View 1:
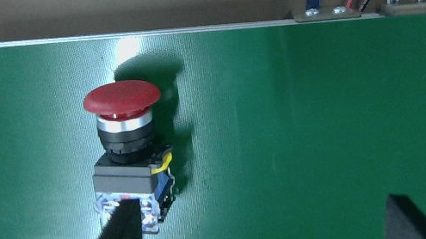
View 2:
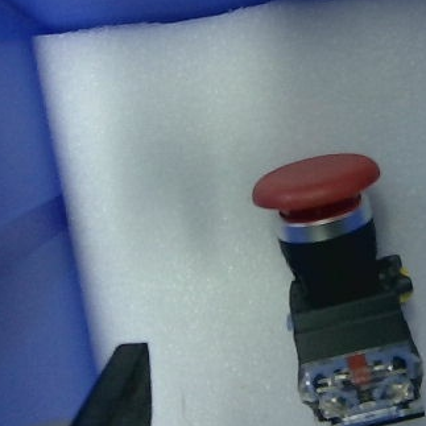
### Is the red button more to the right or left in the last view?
right

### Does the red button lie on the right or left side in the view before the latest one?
left

